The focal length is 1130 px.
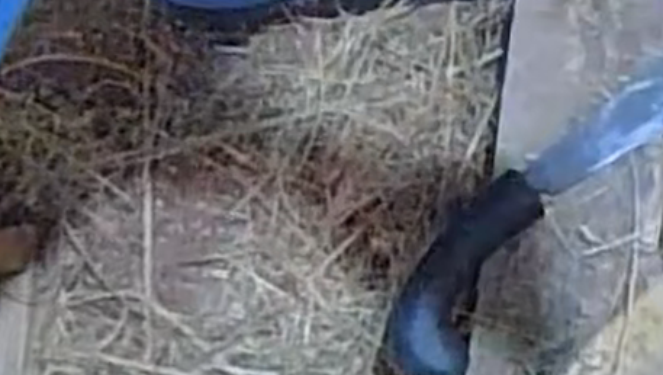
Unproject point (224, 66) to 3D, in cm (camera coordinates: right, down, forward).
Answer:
(-7.9, -9.0, 84.4)

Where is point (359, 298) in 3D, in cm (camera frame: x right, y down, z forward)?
(2.0, 7.8, 81.7)

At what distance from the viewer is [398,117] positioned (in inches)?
32.65

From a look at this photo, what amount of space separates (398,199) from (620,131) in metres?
0.168

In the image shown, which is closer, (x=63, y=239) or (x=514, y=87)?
(x=514, y=87)

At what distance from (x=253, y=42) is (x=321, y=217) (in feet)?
0.458

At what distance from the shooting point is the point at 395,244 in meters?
0.813

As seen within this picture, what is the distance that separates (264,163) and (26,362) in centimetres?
22.4

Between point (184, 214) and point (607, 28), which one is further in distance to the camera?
point (184, 214)

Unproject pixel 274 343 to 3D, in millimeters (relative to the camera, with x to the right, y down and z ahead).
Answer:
(-40, 111, 830)

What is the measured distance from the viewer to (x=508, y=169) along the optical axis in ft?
2.483

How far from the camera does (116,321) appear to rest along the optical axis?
0.861 metres

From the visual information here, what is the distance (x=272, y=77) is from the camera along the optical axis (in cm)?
84.1

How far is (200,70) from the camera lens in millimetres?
849

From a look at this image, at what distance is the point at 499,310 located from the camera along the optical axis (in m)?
0.757

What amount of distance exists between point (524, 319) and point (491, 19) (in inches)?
8.60

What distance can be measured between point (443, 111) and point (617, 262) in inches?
6.71

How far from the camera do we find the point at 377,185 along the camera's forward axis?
2.697 ft

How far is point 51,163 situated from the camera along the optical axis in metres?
0.863

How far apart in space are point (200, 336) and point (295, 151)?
14.9cm
